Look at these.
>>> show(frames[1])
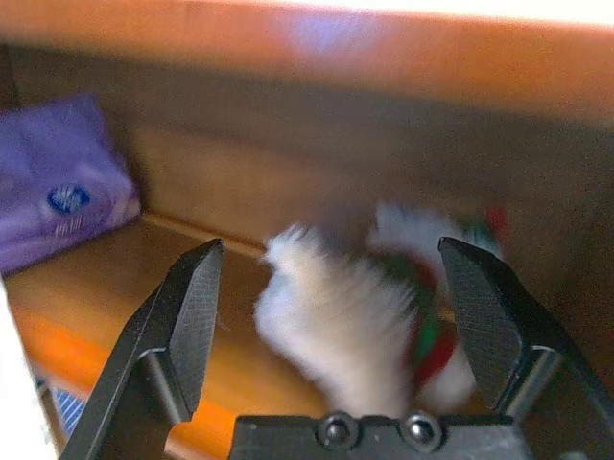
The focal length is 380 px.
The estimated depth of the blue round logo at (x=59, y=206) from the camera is 28 centimetres.
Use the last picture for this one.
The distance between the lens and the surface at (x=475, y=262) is 9 centimetres.
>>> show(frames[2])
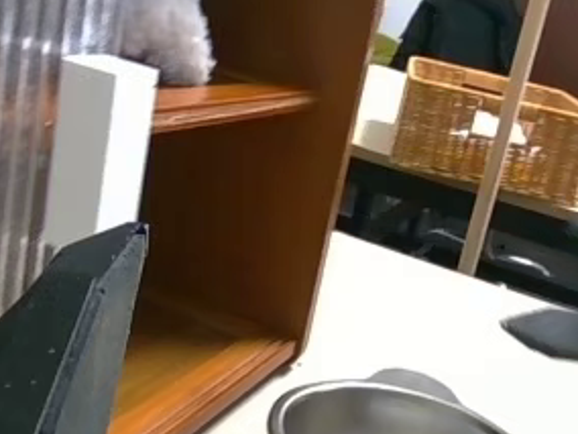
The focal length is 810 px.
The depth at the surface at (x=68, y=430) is 8 centimetres.
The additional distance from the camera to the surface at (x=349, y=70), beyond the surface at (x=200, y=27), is 6 centimetres.
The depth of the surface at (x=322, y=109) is 44 centimetres.
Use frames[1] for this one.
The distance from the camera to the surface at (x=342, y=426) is 6 centimetres.
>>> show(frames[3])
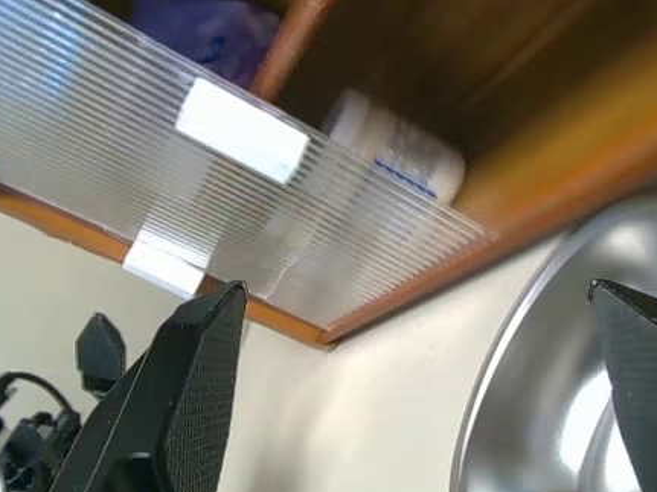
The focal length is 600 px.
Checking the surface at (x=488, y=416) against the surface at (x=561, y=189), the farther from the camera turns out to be the surface at (x=561, y=189).
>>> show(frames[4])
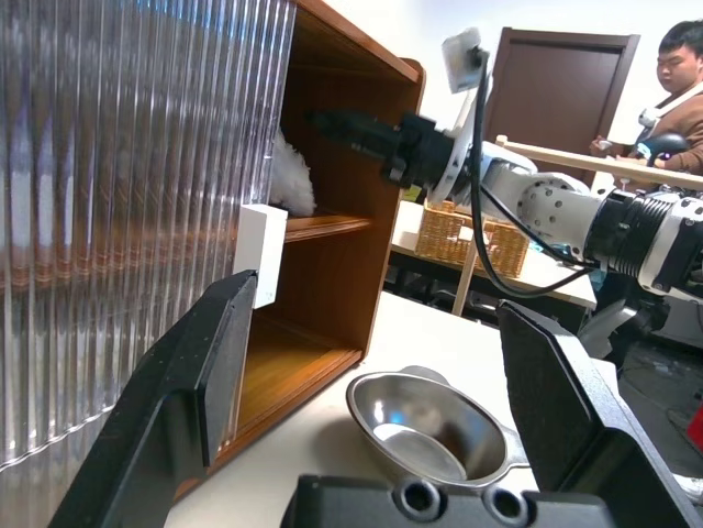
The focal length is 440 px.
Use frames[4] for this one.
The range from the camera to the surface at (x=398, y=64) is 34 centimetres.
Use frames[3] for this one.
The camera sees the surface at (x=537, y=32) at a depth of 39 centimetres.
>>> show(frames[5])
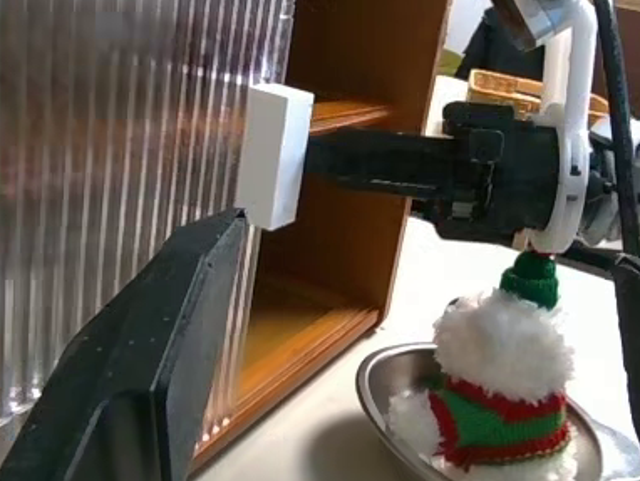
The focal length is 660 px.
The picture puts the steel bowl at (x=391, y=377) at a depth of 39 centimetres.
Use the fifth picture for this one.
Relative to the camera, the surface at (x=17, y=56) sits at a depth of 17 centimetres.
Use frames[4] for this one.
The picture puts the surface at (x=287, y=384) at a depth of 41 centimetres.
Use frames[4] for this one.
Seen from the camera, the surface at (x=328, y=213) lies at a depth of 42 centimetres.
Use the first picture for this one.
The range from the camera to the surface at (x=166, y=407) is 8 centimetres.
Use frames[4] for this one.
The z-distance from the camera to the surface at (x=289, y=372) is 43 centimetres.
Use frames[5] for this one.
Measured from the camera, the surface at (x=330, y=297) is 50 centimetres away.
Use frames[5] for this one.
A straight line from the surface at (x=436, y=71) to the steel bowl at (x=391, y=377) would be 19 centimetres long.
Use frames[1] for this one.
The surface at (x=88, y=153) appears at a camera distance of 30 centimetres.
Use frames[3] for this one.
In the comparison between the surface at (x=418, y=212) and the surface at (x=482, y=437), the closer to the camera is the surface at (x=482, y=437).
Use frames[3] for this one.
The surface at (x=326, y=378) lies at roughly 50 centimetres from the camera.
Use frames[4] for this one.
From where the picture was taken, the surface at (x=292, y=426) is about 38 centimetres away.
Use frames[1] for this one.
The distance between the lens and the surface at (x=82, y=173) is 29 centimetres.
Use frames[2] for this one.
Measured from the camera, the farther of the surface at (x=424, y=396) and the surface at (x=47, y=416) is the surface at (x=424, y=396).
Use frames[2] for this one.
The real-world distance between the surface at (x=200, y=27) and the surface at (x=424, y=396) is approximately 21 centimetres.
